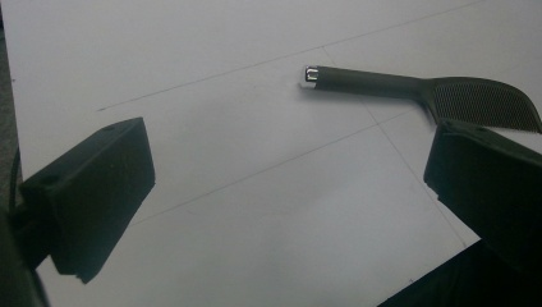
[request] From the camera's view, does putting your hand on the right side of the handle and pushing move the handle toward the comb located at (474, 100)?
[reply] no
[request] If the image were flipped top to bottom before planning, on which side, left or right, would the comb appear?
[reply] right
